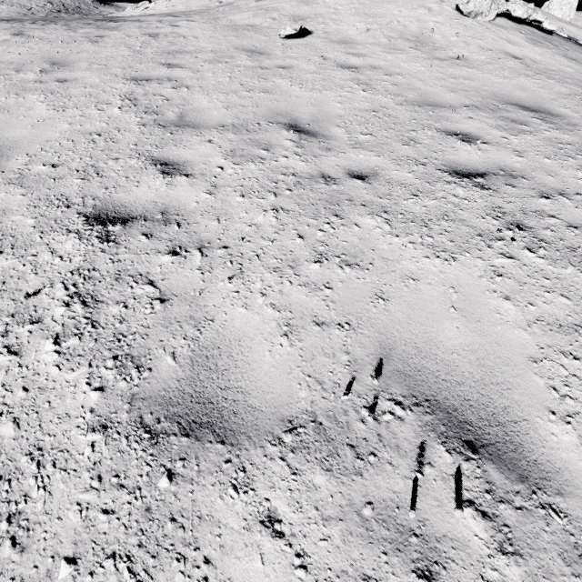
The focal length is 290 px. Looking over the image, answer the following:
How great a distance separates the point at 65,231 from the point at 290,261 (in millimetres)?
2174

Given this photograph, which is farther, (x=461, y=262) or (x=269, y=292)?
(x=461, y=262)

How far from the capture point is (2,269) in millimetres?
2457

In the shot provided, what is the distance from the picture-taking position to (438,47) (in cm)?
710

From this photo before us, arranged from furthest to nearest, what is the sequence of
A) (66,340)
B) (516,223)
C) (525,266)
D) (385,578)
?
(516,223) → (525,266) → (66,340) → (385,578)

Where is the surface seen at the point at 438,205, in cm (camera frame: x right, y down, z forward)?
(163, -95, 320)

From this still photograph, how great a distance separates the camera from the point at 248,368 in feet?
6.62

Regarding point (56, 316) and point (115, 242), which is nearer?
point (56, 316)

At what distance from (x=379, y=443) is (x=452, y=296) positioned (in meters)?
1.37

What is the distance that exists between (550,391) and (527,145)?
387cm

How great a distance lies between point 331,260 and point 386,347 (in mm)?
921

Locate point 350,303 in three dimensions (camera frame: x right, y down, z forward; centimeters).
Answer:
(49, 10, 238)

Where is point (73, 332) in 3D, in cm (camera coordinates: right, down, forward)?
(-160, 30, 213)

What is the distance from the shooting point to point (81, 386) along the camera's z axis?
190 centimetres

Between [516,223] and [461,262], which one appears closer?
[461,262]

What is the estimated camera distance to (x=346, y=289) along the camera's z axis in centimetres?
246

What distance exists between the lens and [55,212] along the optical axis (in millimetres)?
2943

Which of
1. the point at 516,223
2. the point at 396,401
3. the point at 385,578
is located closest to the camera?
the point at 385,578

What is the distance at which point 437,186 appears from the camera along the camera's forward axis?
3424 mm

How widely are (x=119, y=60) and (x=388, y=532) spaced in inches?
350

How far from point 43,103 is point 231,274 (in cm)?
490

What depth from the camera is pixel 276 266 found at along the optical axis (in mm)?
2582

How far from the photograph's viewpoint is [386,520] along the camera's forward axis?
5.08 feet
